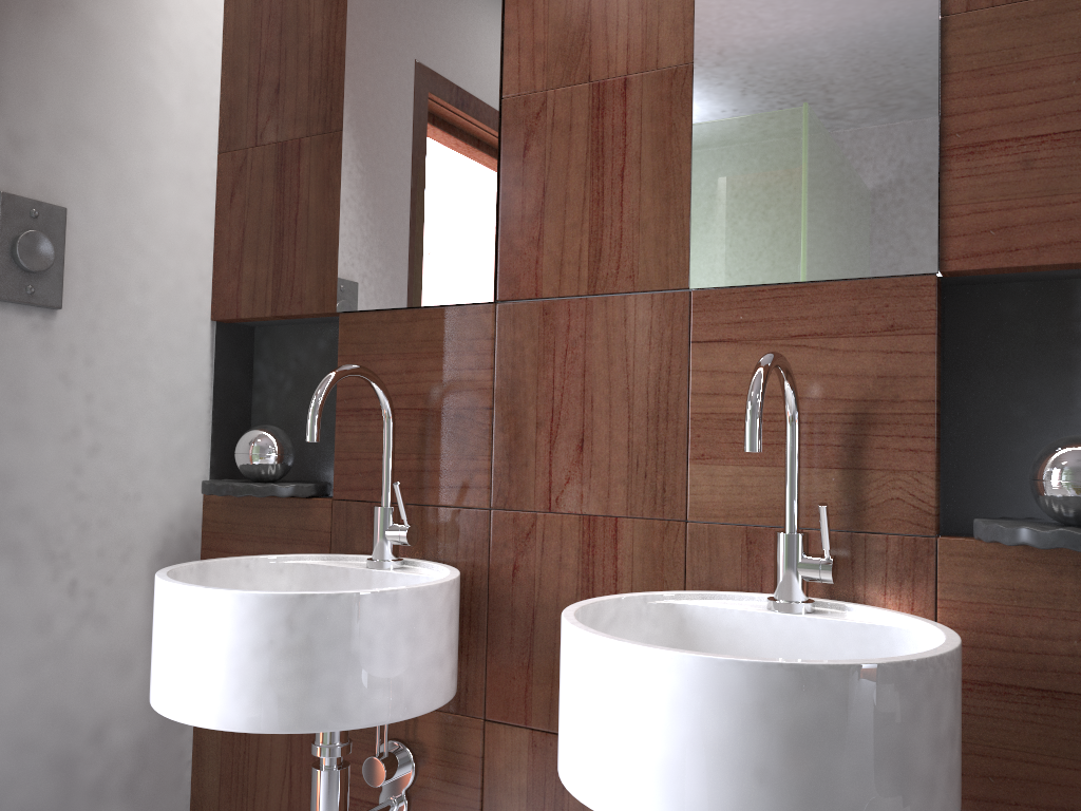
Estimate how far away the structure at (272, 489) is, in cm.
166.3
